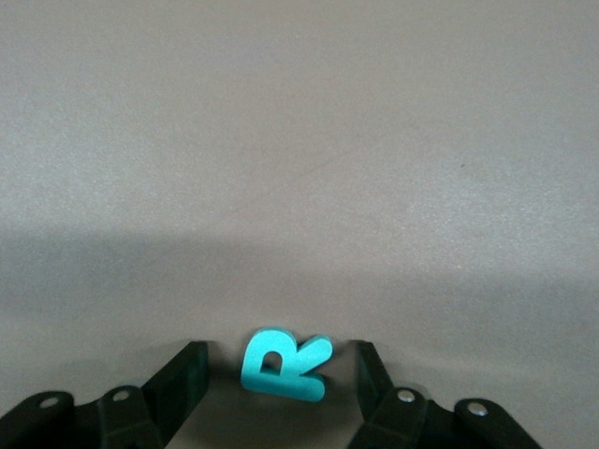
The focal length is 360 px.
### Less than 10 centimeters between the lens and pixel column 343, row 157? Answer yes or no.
no

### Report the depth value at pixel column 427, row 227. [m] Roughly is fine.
Approximately 0.15 meters.

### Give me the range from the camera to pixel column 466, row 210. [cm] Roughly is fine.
Looks like 15 centimeters.

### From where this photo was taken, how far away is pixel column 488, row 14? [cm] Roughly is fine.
About 16 centimeters.

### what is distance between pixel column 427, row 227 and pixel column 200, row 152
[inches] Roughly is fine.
~4 inches

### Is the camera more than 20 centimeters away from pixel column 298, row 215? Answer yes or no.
no

